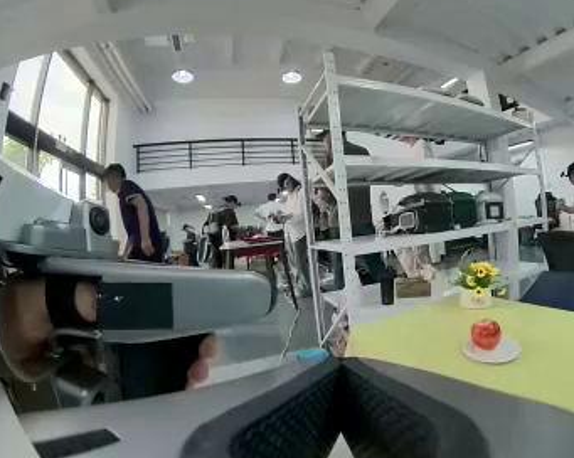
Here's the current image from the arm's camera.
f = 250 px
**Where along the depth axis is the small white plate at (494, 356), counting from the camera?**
17.7 in

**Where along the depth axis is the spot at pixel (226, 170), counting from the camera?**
270.4 in

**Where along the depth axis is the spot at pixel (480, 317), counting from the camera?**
26.9 in

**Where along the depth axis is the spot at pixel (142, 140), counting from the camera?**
264.4 in

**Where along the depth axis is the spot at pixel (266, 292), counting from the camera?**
4.8 in

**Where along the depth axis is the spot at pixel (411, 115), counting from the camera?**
61.1 in

